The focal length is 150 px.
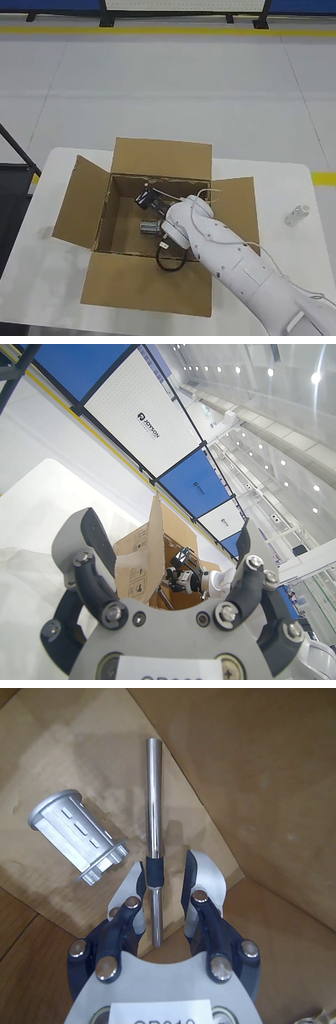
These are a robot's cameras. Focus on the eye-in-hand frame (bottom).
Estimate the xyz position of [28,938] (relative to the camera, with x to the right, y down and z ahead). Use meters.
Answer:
(-0.135, 0.080, 0.143)

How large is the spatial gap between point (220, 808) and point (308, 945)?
138 mm

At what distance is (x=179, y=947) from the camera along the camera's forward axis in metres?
0.195

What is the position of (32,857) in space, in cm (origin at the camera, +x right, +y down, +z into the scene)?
(-14.1, 0.3, 15.7)

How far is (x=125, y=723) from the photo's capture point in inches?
5.43

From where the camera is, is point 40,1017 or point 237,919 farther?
point 237,919

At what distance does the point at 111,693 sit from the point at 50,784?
0.330 feet

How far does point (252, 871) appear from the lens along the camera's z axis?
0.604ft

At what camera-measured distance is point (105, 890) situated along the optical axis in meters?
0.183

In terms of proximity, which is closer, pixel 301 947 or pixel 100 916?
pixel 301 947

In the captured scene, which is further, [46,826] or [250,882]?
[250,882]

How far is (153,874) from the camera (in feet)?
0.528

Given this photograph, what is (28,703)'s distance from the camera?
0.387 ft

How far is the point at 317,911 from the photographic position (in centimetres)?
11.7

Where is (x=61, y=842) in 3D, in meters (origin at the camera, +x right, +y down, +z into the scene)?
(-0.084, -0.009, 0.121)

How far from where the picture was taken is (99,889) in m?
0.181

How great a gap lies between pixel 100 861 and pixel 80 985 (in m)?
0.080

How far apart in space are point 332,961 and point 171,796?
196 millimetres

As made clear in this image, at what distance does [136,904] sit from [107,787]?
0.404 feet

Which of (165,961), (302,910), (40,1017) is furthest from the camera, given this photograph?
(165,961)

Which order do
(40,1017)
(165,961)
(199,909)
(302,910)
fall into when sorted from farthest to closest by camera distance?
(165,961) > (302,910) > (40,1017) > (199,909)

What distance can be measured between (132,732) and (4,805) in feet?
0.459

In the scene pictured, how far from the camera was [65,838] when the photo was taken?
12.0 cm
